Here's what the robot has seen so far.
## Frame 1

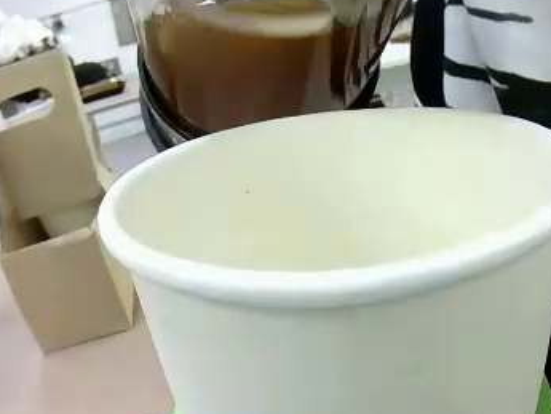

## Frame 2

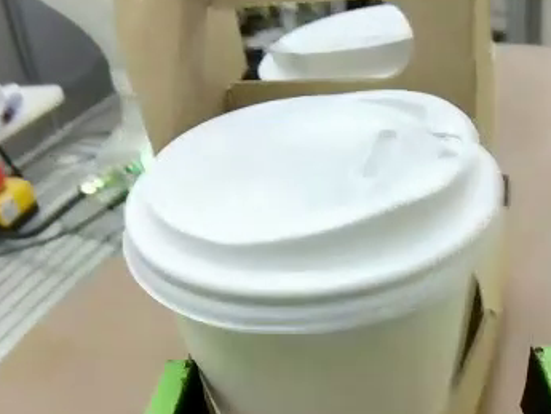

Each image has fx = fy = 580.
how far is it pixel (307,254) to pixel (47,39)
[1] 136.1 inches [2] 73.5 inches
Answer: [1]
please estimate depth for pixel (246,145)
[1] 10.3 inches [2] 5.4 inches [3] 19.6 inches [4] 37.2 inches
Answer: [2]
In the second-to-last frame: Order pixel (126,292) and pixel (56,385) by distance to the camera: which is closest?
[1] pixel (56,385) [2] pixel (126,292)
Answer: [1]
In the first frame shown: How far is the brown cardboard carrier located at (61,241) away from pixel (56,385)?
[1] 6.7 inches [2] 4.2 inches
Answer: [2]
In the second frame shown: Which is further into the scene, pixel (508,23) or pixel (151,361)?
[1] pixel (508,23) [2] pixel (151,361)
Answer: [1]
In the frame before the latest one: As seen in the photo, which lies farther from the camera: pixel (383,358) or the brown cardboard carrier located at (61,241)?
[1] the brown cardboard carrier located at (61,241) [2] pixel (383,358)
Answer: [1]
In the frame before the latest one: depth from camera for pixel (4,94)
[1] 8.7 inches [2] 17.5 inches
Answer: [2]
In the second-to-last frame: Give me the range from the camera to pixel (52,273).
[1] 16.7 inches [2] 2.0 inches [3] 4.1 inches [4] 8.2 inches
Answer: [1]
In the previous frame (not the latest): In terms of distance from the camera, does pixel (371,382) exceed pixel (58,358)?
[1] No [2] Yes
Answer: [1]
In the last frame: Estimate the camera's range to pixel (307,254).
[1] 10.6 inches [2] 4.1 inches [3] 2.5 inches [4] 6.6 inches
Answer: [2]
